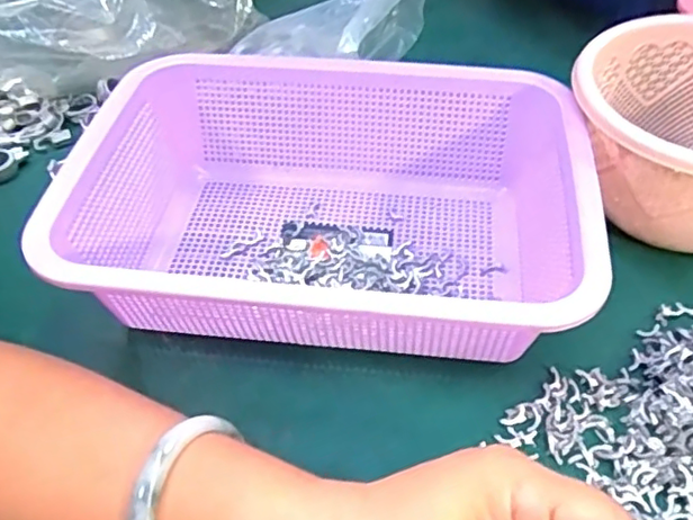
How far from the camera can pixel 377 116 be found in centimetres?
42.4

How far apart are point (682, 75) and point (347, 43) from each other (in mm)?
216

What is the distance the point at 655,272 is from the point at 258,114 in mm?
259

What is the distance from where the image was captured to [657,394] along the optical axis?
325mm

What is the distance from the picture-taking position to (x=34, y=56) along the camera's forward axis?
1.579 feet

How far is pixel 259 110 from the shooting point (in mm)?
432

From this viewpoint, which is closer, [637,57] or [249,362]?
[249,362]

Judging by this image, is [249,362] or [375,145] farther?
[375,145]

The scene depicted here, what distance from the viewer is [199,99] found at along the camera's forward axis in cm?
42.8

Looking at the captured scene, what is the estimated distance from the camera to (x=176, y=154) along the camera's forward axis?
0.433 meters

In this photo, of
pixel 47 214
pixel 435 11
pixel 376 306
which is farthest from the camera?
pixel 435 11

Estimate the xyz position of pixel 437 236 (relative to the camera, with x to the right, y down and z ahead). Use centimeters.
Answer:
(5.5, -1.4, 41.0)

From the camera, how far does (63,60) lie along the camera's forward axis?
0.487 meters

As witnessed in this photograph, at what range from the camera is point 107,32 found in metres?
0.506

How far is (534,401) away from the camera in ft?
1.078

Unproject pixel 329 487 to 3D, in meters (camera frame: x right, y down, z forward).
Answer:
(-0.006, 0.079, 0.233)

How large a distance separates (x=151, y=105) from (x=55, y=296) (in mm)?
128

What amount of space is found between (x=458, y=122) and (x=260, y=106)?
0.125 m

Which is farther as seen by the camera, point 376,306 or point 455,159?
point 455,159

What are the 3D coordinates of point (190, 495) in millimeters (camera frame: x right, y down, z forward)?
(-54, 82, 233)

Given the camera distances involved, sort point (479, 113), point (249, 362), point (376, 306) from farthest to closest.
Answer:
1. point (479, 113)
2. point (249, 362)
3. point (376, 306)

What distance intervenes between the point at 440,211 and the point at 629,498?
20.0 centimetres

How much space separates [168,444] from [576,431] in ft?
0.621
